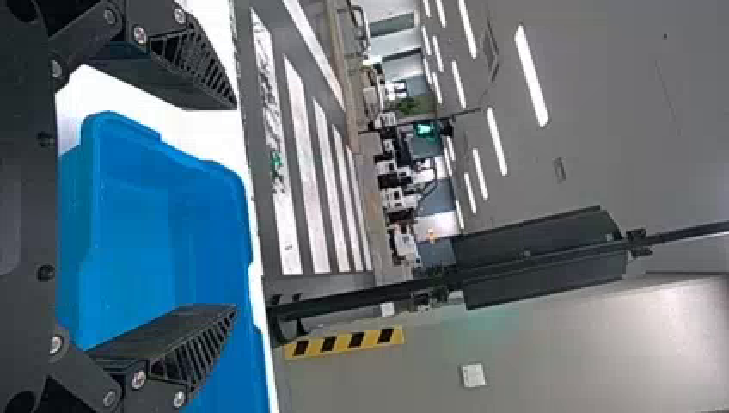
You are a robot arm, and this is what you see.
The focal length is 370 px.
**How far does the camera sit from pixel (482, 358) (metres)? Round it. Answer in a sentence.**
I'd estimate 2.3 metres.

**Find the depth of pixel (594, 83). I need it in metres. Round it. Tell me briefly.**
Approximately 3.2 metres.

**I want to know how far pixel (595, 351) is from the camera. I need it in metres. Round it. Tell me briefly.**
2.2 metres or so.

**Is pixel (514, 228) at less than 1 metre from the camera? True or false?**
false

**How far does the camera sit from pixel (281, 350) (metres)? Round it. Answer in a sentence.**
That's 2.4 metres.

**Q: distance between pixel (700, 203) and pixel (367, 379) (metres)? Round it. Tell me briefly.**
Around 2.3 metres, point to point.

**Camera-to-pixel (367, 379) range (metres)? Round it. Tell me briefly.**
Somewhere near 2.3 metres.

